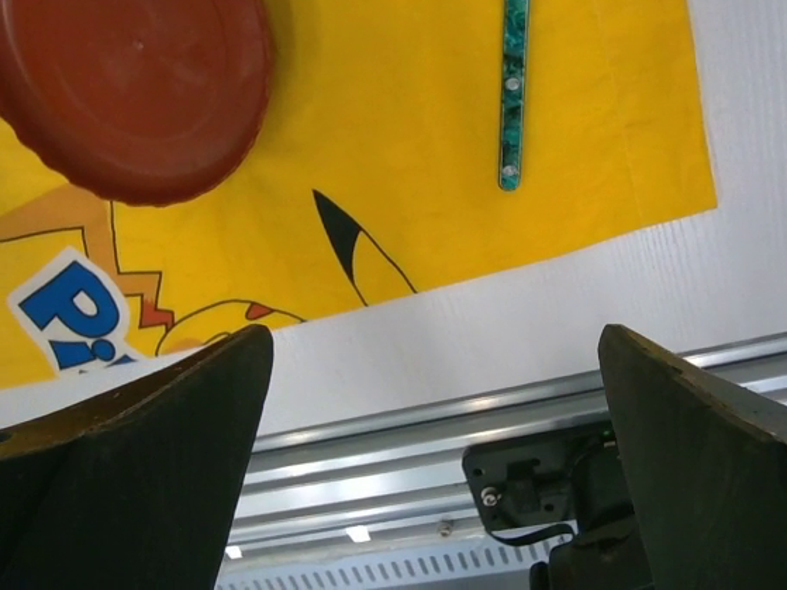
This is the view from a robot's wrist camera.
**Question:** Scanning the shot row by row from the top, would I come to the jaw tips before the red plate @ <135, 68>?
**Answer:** No

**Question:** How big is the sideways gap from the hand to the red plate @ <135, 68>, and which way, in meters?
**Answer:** Left 0.17 m

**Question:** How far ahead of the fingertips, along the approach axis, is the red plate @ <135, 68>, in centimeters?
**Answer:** ~19 cm

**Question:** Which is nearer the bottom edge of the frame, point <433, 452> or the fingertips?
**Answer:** Point <433, 452>

